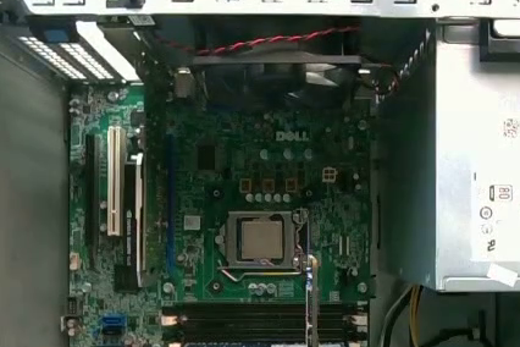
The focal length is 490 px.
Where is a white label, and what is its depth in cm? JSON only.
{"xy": [512, 207], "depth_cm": 25.1}
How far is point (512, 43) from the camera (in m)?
0.241
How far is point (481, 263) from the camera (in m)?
0.251
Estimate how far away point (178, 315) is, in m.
0.380
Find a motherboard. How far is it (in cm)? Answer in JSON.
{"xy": [205, 210], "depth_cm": 39.2}
